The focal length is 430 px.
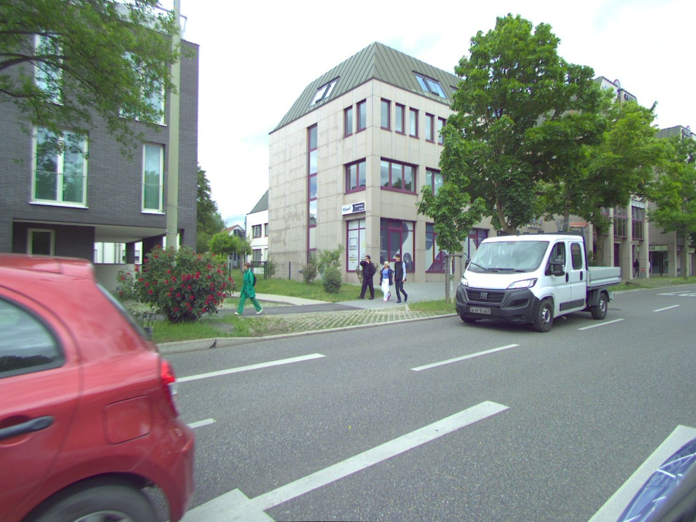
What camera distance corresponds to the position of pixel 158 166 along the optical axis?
17.0m

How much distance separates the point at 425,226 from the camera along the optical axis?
26.2 metres

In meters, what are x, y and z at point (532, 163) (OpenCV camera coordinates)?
(7.64, -3.88, 18.34)

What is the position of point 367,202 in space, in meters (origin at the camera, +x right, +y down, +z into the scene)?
(1.08, -3.11, 24.04)

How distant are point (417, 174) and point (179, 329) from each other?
2094cm

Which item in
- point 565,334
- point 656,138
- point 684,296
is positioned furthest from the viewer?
point 656,138

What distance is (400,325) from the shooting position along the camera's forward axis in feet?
33.0

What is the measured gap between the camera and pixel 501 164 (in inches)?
708

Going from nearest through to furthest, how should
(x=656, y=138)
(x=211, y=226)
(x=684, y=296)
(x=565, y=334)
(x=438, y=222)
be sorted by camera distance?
(x=565, y=334), (x=438, y=222), (x=684, y=296), (x=656, y=138), (x=211, y=226)

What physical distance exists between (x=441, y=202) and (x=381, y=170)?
31.1 feet

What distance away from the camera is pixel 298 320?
10.5m

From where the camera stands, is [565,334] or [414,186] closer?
[565,334]

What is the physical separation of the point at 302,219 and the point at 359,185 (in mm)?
5821

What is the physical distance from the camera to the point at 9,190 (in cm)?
1365

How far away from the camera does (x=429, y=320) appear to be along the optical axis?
35.3 feet

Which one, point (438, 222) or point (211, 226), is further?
point (211, 226)

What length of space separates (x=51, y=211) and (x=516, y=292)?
1484 cm

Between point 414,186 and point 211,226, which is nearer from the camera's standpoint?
point 414,186

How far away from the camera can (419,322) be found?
10497 millimetres

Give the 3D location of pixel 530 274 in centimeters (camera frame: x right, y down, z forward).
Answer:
(399, 27, 971)

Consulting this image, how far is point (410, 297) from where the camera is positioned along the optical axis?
17780mm

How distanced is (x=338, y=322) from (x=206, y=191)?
5669 centimetres

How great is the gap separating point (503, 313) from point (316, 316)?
4.69m
